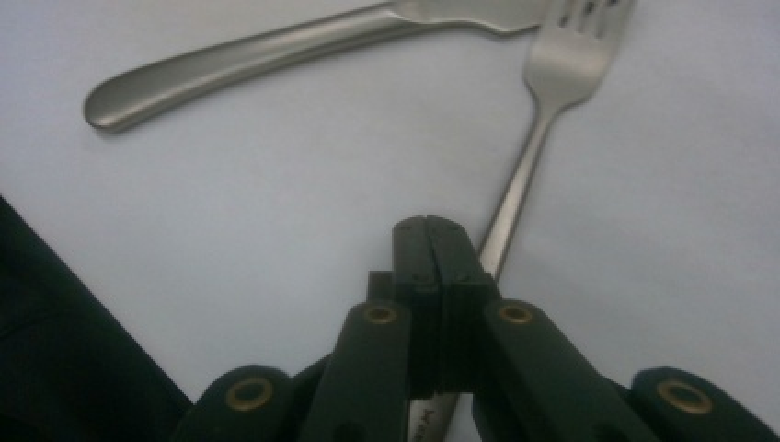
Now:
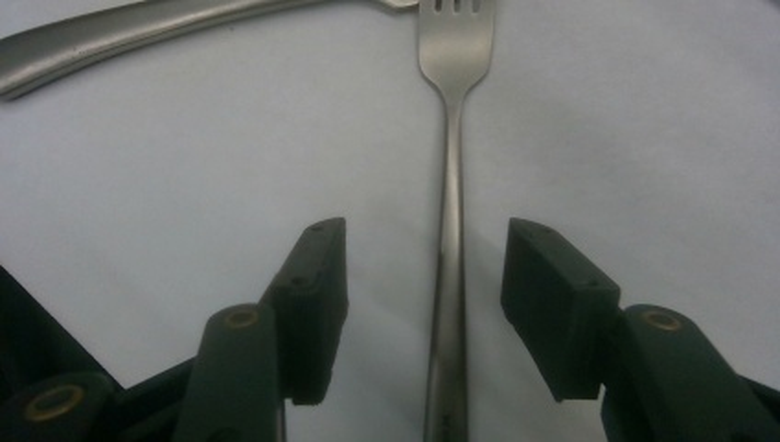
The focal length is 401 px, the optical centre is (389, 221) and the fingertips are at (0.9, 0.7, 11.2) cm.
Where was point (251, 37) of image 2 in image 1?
[355, 65]
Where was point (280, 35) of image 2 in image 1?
[384, 63]
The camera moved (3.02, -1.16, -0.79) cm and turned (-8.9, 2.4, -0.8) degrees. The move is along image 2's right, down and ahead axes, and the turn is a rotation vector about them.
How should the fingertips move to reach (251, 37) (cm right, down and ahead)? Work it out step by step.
Match in image 1: (355, 65)
Lens distortion: small
Without the rotation = (355, 65) rotated by (8.9, -2.4, 0.8) degrees = (337, -14)
Disparity in x = 337 - 251 = 86 px
Pixels from centre = 337 - 389 = -52 px
Depth = (focal length · move right - pixels from centre · move ahead) / disparity = (401 · 3.02 - (-52) · (-0.79)) / 86 = (1211.02 - 41.08) / 86 = 1169.94 / 86 = 13.6 cm
Right of the camera = (x - centre x) · depth / focal length = (251 - 389) · 13.6 / 401 = -4.7 cm
Down from the camera = (y - centre y) · depth / focal length = (37 - 221) · 13.6 / 401 = -6.2 cm
From the fingertips = (right, down, depth) - fingertips = (-4.7, -6.2, 13.6) - (0.9, 0.7, 11.2) = (-5.6, -6.9, 2.4) cm
Between the fingers? no
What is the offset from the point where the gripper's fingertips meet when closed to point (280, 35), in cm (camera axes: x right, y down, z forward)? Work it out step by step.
Match in image 1: (384, 63)
Lens distortion: small
Without the rotation = (384, 63) rotated by (8.9, -2.4, 0.8) degrees = (369, -15)
Disparity in x = 369 - 280 = 89 px
Pixels from centre = 369 - 389 = -20 px
Depth = (focal length · move right - pixels from centre · move ahead) / disparity = (401 · 3.02 - (-20) · (-0.79)) / 89 = (1211.02 - 15.8) / 89 = 1195.22 / 89 = 13.4 cm
Right of the camera = (x - centre x) · depth / focal length = (280 - 389) · 13.4 / 401 = -3.6 cm
Down from the camera = (y - centre y) · depth / focal length = (35 - 221) · 13.4 / 401 = -6.2 cm
From the fingertips = (right, down, depth) - fingertips = (-3.6, -6.2, 13.4) - (0.9, 0.7, 11.2) = (-4.5, -6.9, 2.2) cm
Between the fingers? no
